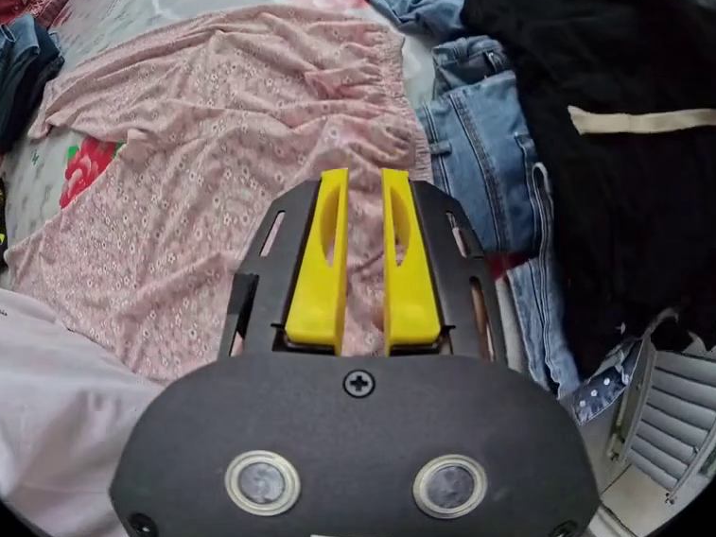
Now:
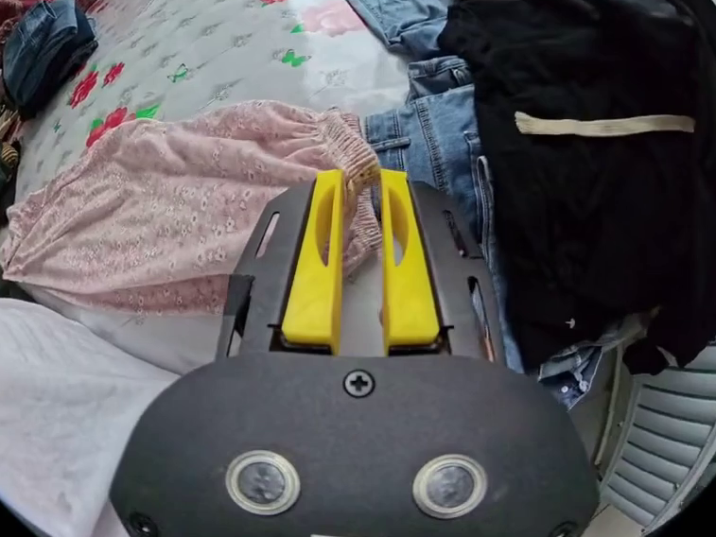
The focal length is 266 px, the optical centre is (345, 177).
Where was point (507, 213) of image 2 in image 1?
[571, 230]
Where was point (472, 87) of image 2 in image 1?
[512, 75]
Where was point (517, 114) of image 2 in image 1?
[571, 110]
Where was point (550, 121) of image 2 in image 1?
[603, 116]
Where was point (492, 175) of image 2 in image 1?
[552, 186]
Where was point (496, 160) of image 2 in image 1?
[556, 169]
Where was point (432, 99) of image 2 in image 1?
[469, 92]
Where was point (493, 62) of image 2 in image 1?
[533, 45]
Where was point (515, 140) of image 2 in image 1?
[575, 143]
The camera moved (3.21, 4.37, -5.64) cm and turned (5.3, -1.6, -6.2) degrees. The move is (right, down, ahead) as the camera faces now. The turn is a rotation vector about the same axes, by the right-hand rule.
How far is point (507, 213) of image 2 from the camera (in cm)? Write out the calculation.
Match in image 1: (571, 230)
Lens distortion: too large to triangulate
Depth by eye ~ 20.8 cm
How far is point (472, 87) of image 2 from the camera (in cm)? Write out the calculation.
Match in image 1: (512, 75)
Lens distortion: too large to triangulate
Depth by eye ~ 28.4 cm
